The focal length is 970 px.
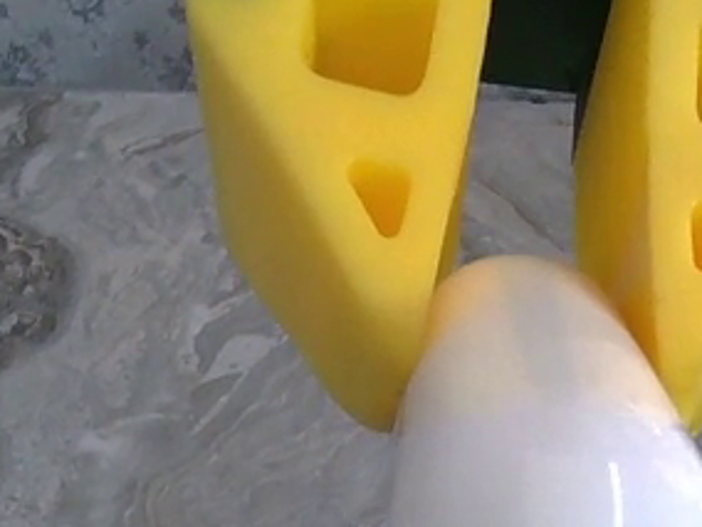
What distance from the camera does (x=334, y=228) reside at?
7.7 centimetres

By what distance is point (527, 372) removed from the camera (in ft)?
0.21

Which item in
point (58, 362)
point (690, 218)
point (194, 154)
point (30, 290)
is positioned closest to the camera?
point (690, 218)

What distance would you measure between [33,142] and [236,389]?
231 millimetres

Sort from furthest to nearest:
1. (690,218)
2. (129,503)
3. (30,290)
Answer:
(30,290) > (129,503) > (690,218)

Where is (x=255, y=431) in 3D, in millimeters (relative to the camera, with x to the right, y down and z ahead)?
(-37, 67, 383)

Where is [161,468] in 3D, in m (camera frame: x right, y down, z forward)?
(-0.072, 0.079, 0.371)

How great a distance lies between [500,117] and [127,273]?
23.4 centimetres

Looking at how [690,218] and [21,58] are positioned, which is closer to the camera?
[690,218]

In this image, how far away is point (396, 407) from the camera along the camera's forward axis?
0.08 m

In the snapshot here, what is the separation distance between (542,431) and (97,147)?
0.52m

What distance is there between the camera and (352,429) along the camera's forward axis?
1.251 ft

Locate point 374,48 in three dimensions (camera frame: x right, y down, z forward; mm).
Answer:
(2, -19, 90)

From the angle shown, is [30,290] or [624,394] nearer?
[624,394]

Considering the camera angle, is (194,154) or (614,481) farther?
(194,154)

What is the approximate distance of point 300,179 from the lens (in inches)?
3.13

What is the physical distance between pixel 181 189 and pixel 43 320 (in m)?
0.11

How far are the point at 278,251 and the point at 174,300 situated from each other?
371 mm

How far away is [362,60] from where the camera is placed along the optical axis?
3.60 inches

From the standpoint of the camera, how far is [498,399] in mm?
64

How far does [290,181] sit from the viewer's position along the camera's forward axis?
8.1 cm

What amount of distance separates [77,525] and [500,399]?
31.9 centimetres

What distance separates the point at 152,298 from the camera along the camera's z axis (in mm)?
453
